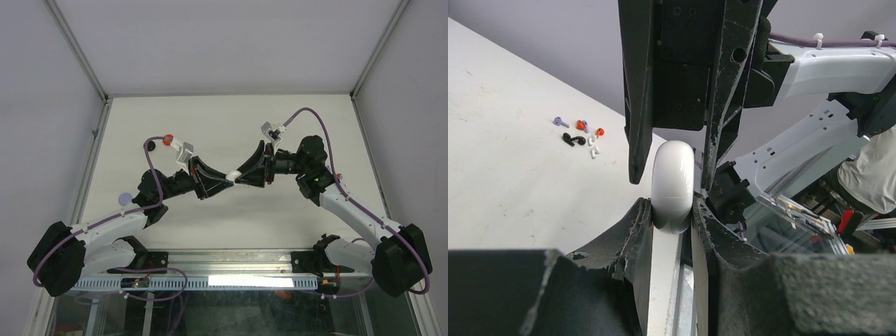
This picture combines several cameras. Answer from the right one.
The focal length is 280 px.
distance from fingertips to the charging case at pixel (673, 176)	2.9 centimeters
